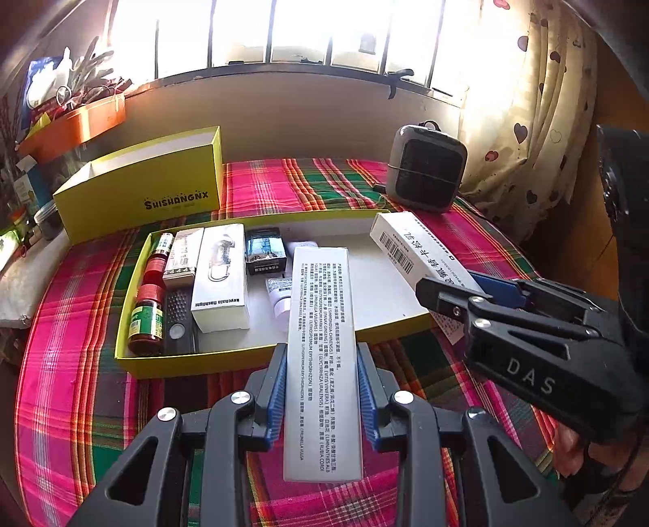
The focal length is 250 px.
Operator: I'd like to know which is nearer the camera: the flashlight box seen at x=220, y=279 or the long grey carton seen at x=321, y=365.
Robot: the long grey carton
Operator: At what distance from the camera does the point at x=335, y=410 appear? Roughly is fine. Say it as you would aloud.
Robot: four inches
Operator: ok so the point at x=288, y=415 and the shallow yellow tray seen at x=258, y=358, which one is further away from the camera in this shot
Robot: the shallow yellow tray seen at x=258, y=358
